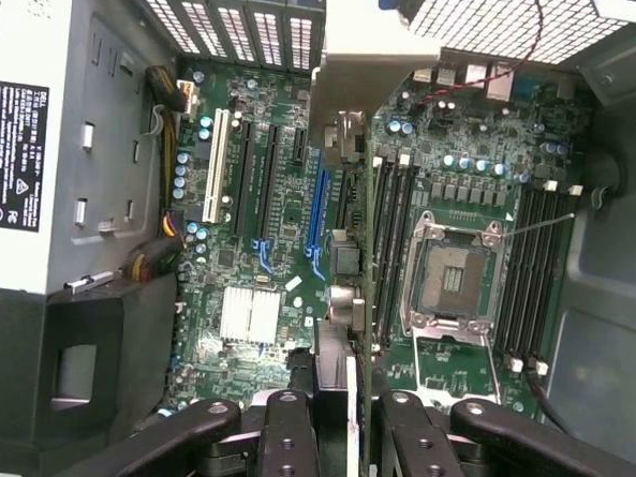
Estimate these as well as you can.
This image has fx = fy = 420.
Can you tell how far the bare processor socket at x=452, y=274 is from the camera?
approx. 34.1 cm
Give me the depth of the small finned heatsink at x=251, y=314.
approx. 33.2 cm
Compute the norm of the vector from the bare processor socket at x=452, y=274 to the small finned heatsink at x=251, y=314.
approx. 16.3 cm
